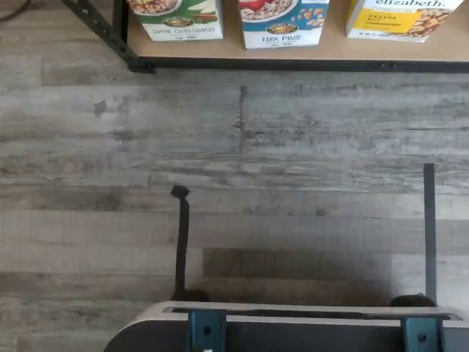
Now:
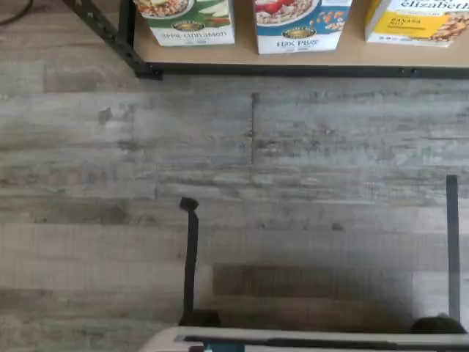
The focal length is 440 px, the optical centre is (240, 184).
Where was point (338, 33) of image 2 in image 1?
[320, 29]
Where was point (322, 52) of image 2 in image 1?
[306, 47]
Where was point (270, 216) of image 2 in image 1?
[257, 203]
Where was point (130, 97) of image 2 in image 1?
[124, 89]
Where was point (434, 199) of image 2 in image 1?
[412, 186]
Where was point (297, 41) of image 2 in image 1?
[281, 36]
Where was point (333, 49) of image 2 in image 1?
[316, 44]
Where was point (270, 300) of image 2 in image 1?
[257, 282]
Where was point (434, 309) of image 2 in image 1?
[412, 289]
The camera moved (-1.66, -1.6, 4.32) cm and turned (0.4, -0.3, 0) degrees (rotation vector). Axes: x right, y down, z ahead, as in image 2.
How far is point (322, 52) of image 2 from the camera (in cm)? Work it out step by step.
Same point in image 1: (306, 47)
Lens distortion: small
Corrected for the turn = (306, 47) rotated by (-0.4, 0.3, 0) degrees = (308, 50)
Disparity in x = 308 - 322 = -14 px
Pixels from centre = 308 - 240 = 68 px
Depth = (focal length * move right - pixels from centre * move ahead) / disparity = (440 * (-1.66) - 68 * 4.32) / (-14) = (-730.4 - 293.76) / (-14) = -1024.16 / (-14) = 73.2 cm
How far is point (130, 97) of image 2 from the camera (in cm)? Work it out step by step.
Same point in image 1: (124, 89)
Lens distortion: small
Corrected for the turn = (124, 89) rotated by (-0.4, 0.3, 0) degrees = (127, 92)
Disparity in y = 92 - 97 = -5 px, too small to triangulate
Estimated depth: about 83.5 cm
